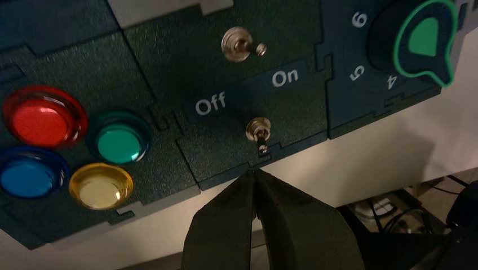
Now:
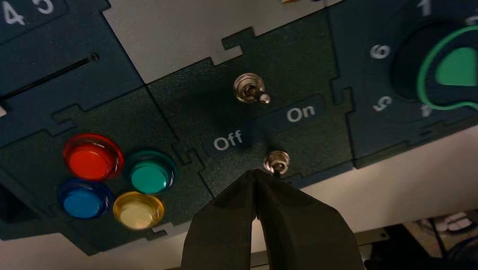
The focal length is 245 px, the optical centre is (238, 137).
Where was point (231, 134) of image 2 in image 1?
[214, 97]
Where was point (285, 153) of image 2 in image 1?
[267, 120]
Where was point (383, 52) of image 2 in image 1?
[361, 21]
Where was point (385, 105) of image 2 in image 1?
[359, 74]
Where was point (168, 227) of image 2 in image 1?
[136, 207]
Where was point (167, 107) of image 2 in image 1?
[145, 59]
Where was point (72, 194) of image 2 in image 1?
[15, 166]
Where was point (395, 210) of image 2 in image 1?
[347, 191]
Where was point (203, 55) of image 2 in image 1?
[191, 2]
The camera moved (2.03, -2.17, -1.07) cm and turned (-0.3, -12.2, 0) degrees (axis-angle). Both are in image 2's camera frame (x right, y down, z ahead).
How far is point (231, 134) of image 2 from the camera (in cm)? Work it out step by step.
Same point in image 1: (214, 97)
Lens distortion: small
Without the rotation = (214, 97) rotated by (0.3, 12.2, 0) degrees = (266, 96)
Disparity in y = 96 - 134 = -38 px
Pixels from centre = 96 - 137 = -41 px
Depth = (focal length × move down - pixels from centre × move ahead) / disparity = (245 × (-2.17) - (-41) × (-1.07)) / (-38) = (-531.65 - 43.87) / (-38) = -575.52 / (-38) = 15.1 cm
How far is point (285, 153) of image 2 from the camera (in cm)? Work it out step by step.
Same point in image 1: (267, 120)
Lens distortion: small
Without the rotation = (267, 120) rotated by (0.3, 12.2, 0) degrees = (322, 118)
Disparity in x = 322 - 285 = 37 px
Pixels from centre = 322 - 238 = 84 px
Depth = (focal length × move right - pixels from centre × move ahead) / disparity = (245 × 2.03 - 84 × (-1.07)) / 37 = (497.35 - (-89.88)) / 37 = 587.23 / 37 = 15.9 cm
